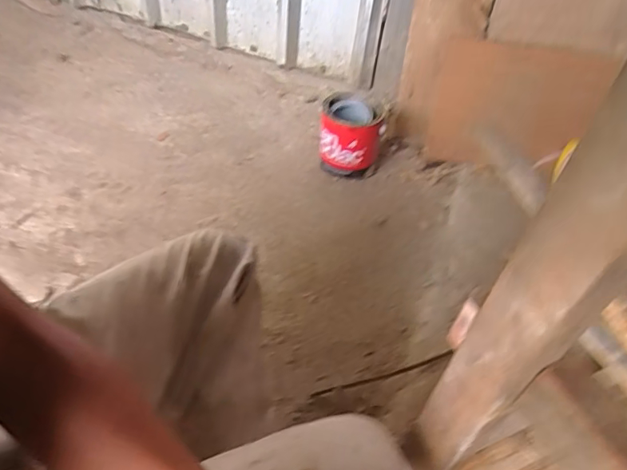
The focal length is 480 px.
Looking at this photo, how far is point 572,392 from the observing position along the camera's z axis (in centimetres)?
34.4

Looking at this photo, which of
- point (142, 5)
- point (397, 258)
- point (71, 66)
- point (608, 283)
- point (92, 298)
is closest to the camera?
point (608, 283)

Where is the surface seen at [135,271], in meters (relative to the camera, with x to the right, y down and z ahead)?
(-0.217, 0.046, 0.592)

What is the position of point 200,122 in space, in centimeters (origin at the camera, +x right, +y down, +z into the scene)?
(-31.0, -30.8, 133.9)

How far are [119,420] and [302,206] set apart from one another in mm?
818

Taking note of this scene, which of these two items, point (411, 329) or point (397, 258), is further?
point (397, 258)

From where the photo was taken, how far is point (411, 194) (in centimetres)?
116.0

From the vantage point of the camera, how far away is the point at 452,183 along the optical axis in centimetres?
118.9

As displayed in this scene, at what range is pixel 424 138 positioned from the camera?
52.86 inches

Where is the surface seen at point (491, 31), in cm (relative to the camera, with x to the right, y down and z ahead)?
(43.5, -49.3, 117.1)

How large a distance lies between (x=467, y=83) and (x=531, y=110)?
18.8cm

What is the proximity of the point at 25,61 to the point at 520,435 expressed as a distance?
1.631 meters

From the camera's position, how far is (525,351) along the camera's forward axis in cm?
34.5

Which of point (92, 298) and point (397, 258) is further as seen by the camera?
point (397, 258)

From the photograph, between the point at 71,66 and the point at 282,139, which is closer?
the point at 282,139

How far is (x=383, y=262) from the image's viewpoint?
1.012 m

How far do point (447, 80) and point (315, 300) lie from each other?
2.386ft

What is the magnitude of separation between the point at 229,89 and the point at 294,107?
21.1 cm

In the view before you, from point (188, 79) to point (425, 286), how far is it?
100.4 cm

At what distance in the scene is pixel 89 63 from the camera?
144.3 cm

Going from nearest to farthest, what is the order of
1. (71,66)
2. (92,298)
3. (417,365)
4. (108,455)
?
(108,455)
(92,298)
(417,365)
(71,66)

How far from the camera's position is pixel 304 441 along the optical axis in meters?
0.453

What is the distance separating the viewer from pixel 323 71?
155.3cm
